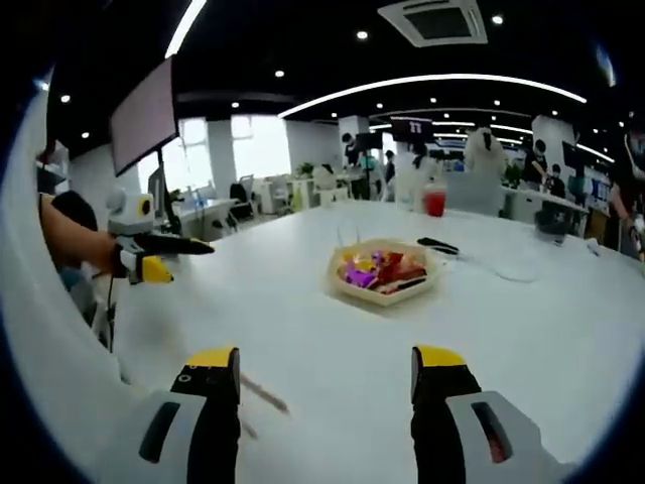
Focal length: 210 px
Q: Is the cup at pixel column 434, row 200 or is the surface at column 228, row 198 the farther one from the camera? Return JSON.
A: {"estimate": "surface at column 228, row 198"}
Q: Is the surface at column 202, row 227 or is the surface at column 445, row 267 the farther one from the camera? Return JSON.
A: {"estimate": "surface at column 202, row 227"}
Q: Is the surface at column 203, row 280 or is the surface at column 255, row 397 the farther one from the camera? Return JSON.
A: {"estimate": "surface at column 203, row 280"}
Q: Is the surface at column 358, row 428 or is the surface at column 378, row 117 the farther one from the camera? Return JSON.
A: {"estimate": "surface at column 378, row 117"}
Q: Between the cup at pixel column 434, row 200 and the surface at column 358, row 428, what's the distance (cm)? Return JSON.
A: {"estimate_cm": 79.2}
